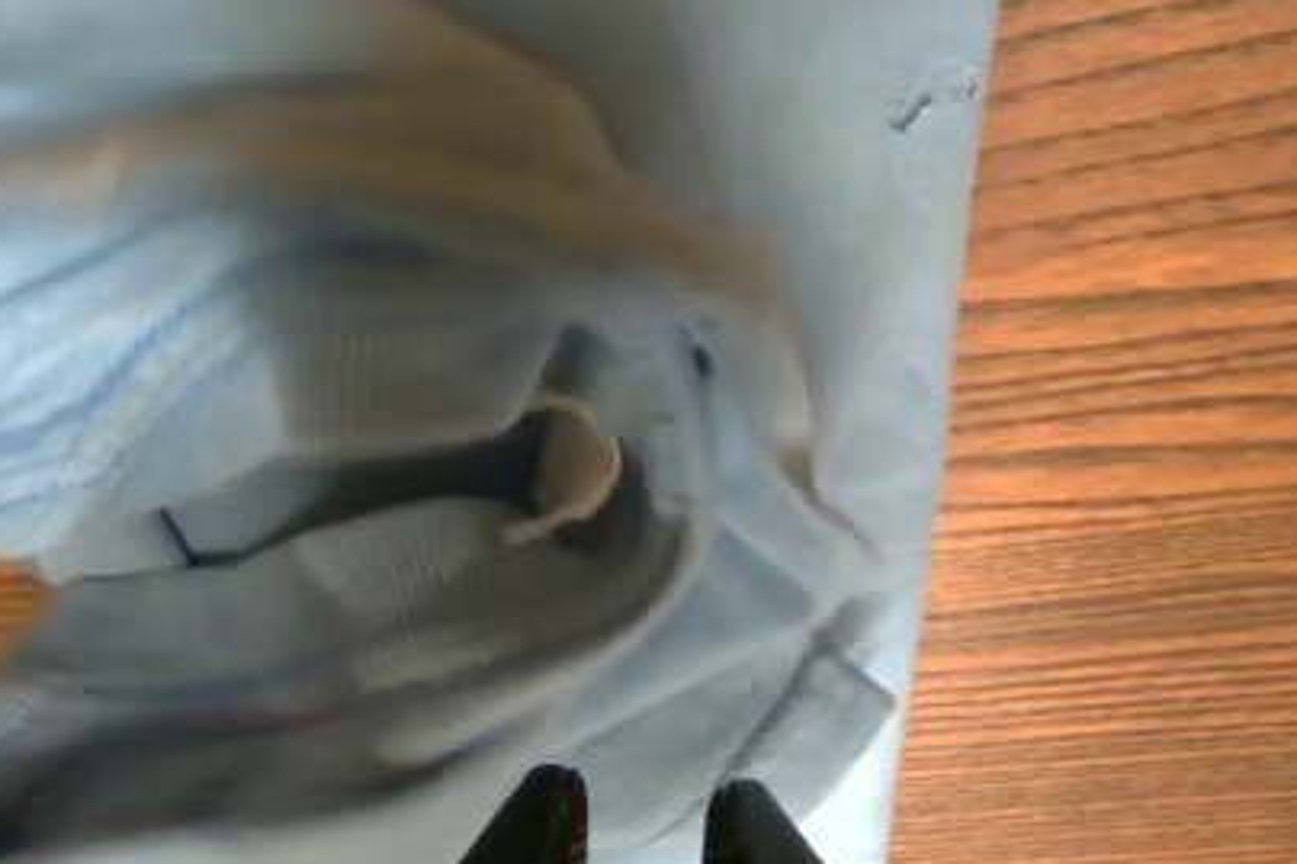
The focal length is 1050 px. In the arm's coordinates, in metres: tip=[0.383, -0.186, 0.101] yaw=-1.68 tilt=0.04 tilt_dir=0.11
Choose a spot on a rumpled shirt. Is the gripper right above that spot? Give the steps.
Rumpled shirt: at (361, 290)
Spot straight below the gripper: (650, 491)
Gap right in the image ≈ -0.041 m
Gap up in the image ≈ 0.031 m
Image right, in the arm's axes = (cos(yaw), sin(yaw)) = (cos(-1.68), sin(-1.68)) = (-0.109, -0.994)
Image up, in the arm's axes = (-sin(yaw), cos(yaw)) = (0.994, -0.109)
Move = gap right * image right + gap up * image up = -0.041 * (-0.109, -0.994) + 0.031 * (0.994, -0.109) = (0.035, 0.037) m
Target = tip + move = (0.383, -0.186) + (0.035, 0.037) = (0.418, -0.149) m
Length of the move = sqrt(0.035^2 + 0.037^2) = 0.051 m
Lined up (within 0.02 m)? 0.051 >= 0.02, so no
